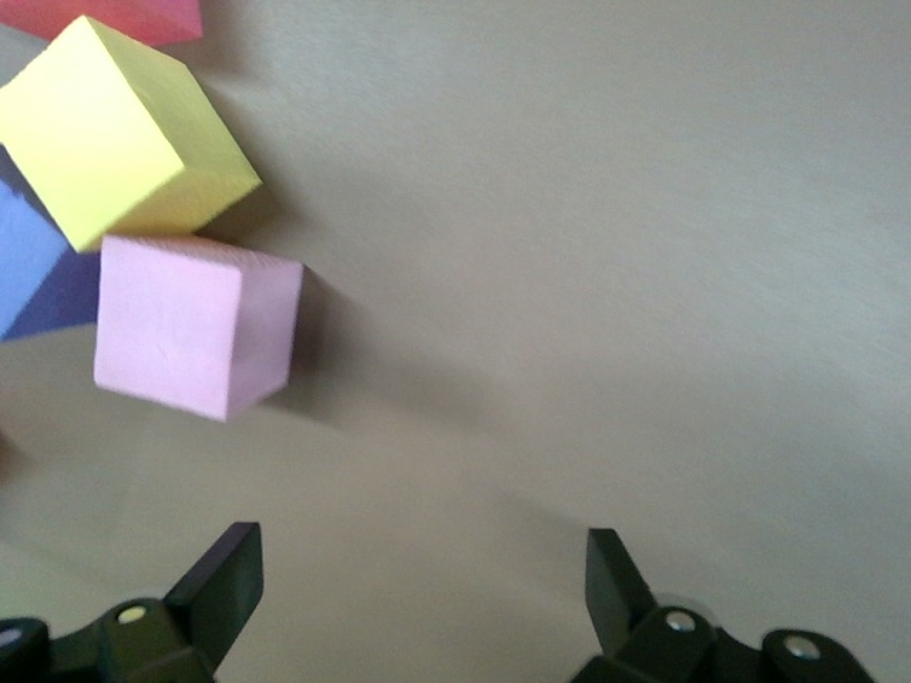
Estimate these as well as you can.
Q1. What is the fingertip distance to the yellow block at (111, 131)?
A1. 0.191 m

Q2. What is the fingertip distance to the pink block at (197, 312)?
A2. 0.131 m

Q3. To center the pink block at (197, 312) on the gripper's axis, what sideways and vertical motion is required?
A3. left by 0.093 m and up by 0.071 m

